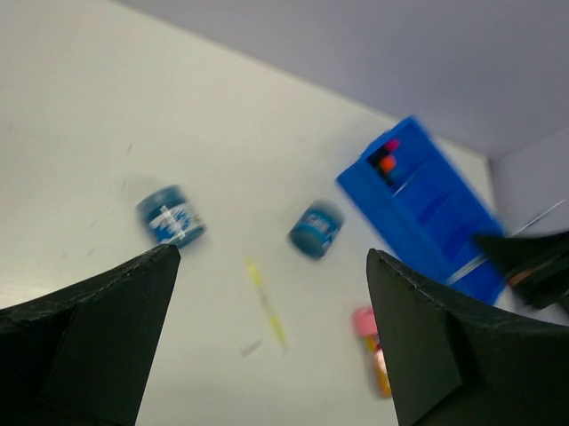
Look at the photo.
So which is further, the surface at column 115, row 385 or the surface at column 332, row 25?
Between the surface at column 115, row 385 and the surface at column 332, row 25, the object deeper in the scene is the surface at column 332, row 25.
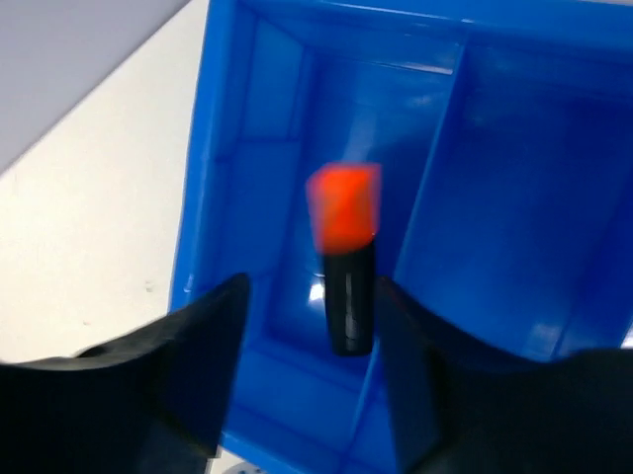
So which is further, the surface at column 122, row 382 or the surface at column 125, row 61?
Between the surface at column 122, row 382 and the surface at column 125, row 61, the object deeper in the scene is the surface at column 125, row 61.
